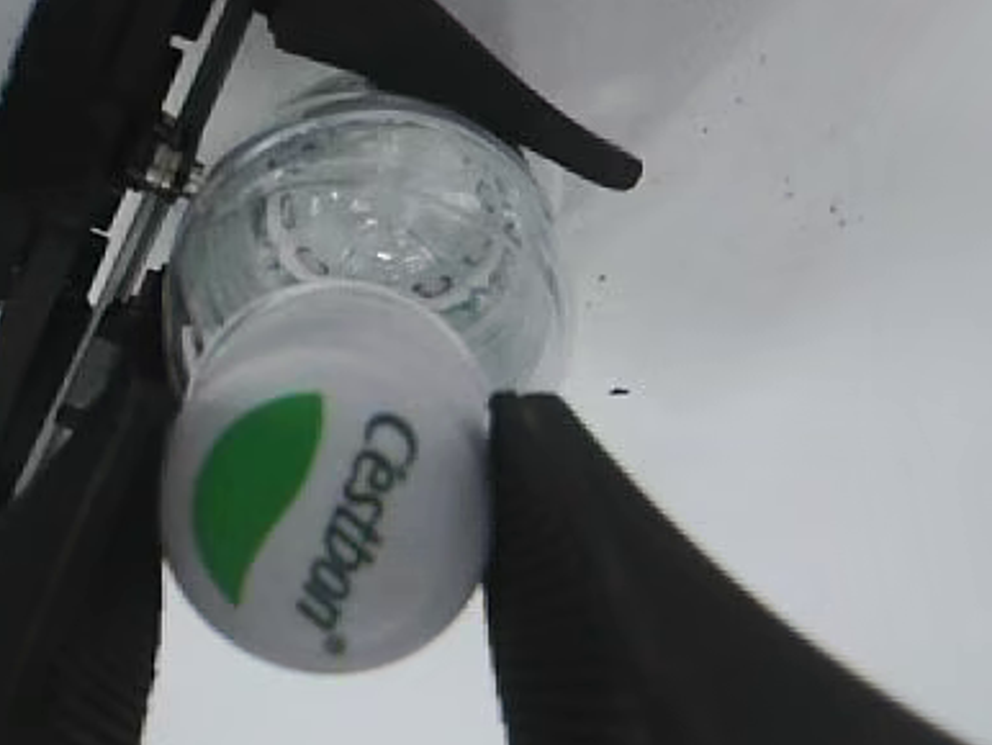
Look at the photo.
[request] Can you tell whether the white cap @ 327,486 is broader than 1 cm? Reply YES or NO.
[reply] YES
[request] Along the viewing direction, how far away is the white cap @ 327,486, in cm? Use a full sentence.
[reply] The distance between the lens and the white cap @ 327,486 is 11.0 cm.
